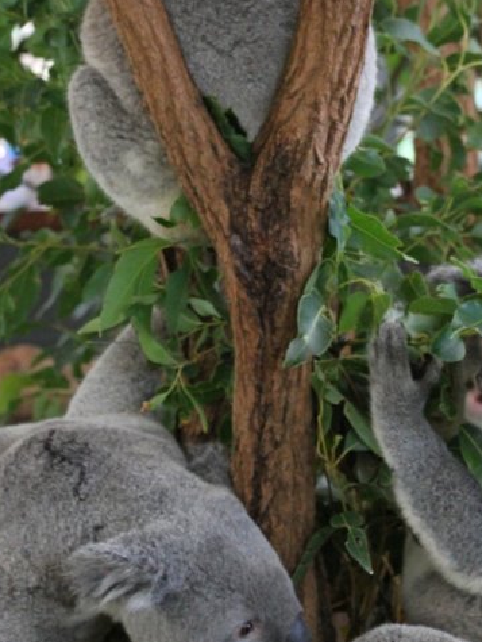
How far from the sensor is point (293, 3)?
239cm

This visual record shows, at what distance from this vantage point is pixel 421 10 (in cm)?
318

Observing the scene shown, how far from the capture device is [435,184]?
3416mm

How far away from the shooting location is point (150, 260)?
7.62ft

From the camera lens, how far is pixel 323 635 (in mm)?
2498

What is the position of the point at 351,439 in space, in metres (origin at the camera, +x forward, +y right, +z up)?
(2.31, 0.19, -0.20)

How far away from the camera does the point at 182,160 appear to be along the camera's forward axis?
2150 millimetres

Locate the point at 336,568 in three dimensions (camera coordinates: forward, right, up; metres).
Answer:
(2.73, 0.19, -0.49)

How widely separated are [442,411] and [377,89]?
3.36ft

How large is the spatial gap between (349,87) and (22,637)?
103cm

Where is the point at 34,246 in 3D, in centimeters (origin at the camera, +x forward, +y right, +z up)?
(294, -45, 16)

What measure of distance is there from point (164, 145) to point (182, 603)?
74cm

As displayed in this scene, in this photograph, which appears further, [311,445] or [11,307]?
[11,307]

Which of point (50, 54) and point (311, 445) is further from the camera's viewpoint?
point (50, 54)

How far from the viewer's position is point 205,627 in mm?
2238

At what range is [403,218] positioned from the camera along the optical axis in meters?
2.51

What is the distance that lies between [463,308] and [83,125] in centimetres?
88

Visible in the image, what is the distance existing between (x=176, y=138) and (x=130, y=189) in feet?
1.26

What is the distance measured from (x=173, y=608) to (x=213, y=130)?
2.55 ft

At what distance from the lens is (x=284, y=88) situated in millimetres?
2102

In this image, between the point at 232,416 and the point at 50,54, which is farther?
the point at 50,54
